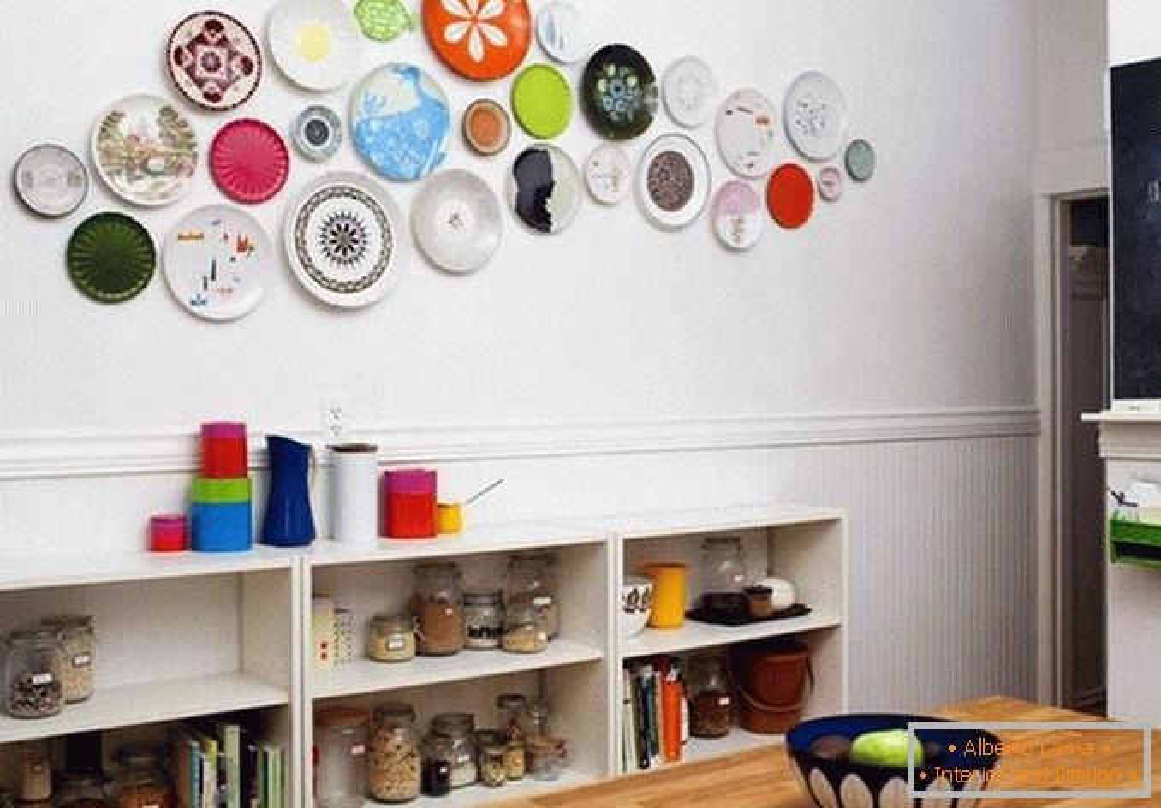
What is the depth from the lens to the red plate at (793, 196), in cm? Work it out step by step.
Opposite edges: (790, 162), (790, 230)
Actual size across the view ≈ 20.8 cm
Apparent size = 230 - 162 = 68 px
Focal length ≈ 1310 px
Depth = focal length * actual size / apparent size = 1310 * 20.8 / 68 = 400.7 cm
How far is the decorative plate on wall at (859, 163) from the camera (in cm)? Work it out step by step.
Opposite edges: (859, 138), (859, 183)
Actual size across the view ≈ 14.2 cm
Apparent size = 183 - 138 = 45 px
Depth = focal length * actual size / apparent size = 1310 * 14.2 / 45 = 413.4 cm
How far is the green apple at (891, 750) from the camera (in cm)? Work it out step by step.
Opposite edges: (850, 748), (923, 748)
Actual size across the view ≈ 8.9 cm
Apparent size = 923 - 850 = 73 px
Depth = focal length * actual size / apparent size = 1310 * 8.9 / 73 = 159.7 cm
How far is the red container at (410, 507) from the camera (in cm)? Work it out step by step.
Opposite edges: (409, 468), (409, 539)
Actual size across the view ≈ 16.6 cm
Apparent size = 539 - 468 = 71 px
Depth = focal length * actual size / apparent size = 1310 * 16.6 / 71 = 306.3 cm
